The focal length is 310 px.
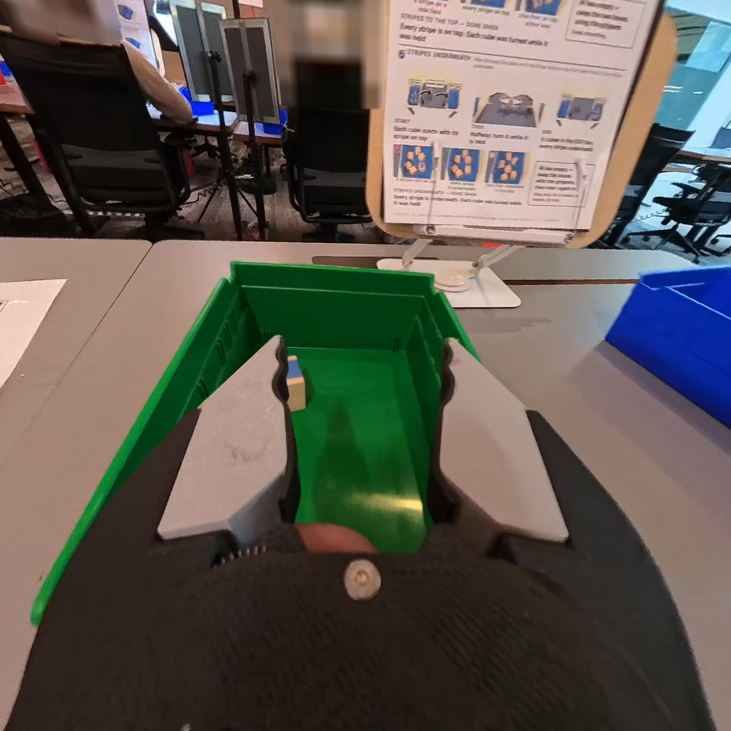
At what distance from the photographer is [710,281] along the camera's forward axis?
46.7 cm

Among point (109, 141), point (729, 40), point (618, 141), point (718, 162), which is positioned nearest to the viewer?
point (618, 141)

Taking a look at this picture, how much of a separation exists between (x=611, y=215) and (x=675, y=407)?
0.853ft

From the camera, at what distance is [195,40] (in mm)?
1270

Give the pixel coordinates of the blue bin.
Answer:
(680, 336)

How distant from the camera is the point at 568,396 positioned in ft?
1.190

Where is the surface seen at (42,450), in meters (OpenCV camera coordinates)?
(-0.262, 0.069, 0.249)

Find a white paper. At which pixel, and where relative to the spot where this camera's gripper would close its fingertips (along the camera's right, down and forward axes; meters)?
[24,316], offset (-0.405, -0.044, 0.211)

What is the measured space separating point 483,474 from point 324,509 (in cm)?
19.7

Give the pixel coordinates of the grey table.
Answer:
[593, 395]

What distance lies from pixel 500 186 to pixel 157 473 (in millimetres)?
438

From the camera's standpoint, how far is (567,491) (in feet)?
0.222

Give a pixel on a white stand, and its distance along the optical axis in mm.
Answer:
[487,293], 523 mm

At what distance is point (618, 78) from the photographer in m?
0.342

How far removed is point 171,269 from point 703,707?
0.595 m

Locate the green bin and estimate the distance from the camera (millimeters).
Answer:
(336, 312), 348 millimeters

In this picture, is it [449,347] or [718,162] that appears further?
[718,162]

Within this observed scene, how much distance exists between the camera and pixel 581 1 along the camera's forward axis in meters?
0.308

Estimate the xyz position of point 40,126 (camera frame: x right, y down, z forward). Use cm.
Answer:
(-146.2, -107.8, 138.1)

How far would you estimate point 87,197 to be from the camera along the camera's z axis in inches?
63.78

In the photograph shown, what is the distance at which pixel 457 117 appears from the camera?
335 mm

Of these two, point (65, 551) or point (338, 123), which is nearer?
point (65, 551)
